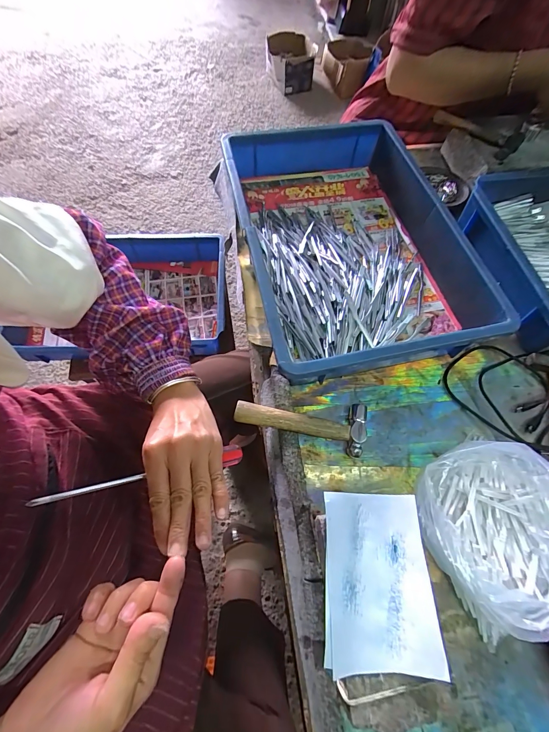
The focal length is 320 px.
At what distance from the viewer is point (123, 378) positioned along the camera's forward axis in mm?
351

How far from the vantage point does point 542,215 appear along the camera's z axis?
520 mm

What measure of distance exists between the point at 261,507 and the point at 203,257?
62.6cm

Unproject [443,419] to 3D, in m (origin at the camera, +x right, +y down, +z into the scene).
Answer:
(0.209, 0.067, 0.390)

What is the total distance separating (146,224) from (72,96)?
0.915 metres

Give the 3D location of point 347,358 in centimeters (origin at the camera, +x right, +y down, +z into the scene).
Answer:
(7.9, -0.8, 34.2)

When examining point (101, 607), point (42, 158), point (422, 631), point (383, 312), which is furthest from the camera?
point (42, 158)

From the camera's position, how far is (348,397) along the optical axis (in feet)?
1.308

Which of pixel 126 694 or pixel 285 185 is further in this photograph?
pixel 285 185

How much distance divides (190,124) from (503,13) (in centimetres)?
138.0

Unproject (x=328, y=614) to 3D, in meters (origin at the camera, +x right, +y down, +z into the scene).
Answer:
(0.045, 0.210, 0.267)

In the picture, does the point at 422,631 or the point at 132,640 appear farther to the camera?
the point at 422,631

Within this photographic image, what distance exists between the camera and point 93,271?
12.18 inches

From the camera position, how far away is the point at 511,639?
0.981 ft

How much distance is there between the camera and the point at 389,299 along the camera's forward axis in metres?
0.456

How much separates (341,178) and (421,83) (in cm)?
22.3

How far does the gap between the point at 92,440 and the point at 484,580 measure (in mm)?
430

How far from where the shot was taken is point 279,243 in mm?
472

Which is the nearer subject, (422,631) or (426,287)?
(422,631)

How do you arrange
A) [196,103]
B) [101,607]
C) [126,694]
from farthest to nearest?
[196,103] → [101,607] → [126,694]

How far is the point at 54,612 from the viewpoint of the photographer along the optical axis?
30.5cm

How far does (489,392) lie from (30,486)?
526 mm

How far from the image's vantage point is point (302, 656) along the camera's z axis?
290 millimetres
